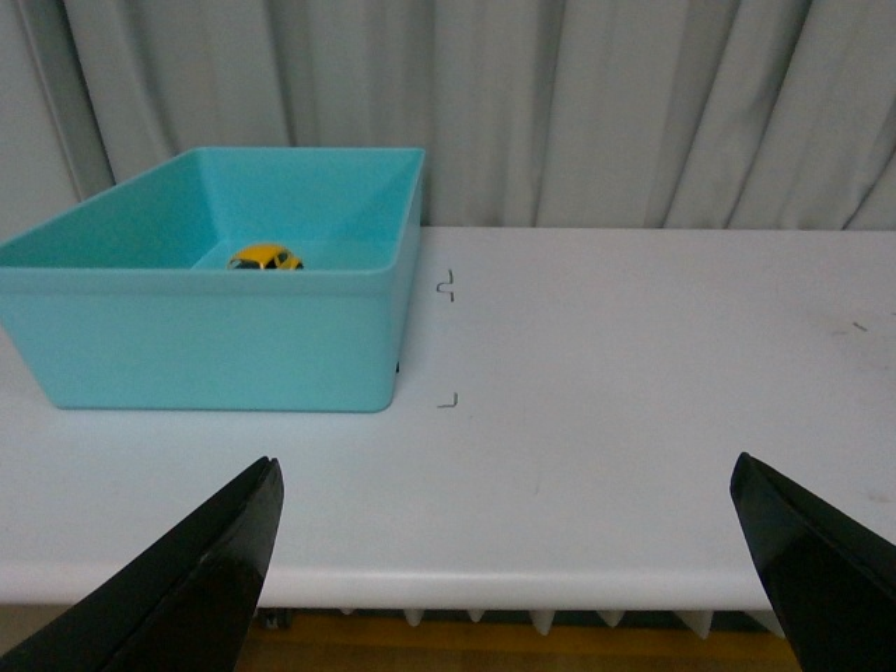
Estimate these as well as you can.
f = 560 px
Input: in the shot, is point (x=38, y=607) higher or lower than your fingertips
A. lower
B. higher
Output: A.
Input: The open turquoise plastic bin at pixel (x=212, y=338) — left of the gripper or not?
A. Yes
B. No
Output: A.
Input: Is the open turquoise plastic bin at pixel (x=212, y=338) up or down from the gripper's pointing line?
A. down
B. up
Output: A.
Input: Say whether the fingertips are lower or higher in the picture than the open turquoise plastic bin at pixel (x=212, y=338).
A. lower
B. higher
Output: A.
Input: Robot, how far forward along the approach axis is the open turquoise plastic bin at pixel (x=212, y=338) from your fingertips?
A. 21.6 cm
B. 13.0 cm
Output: A.
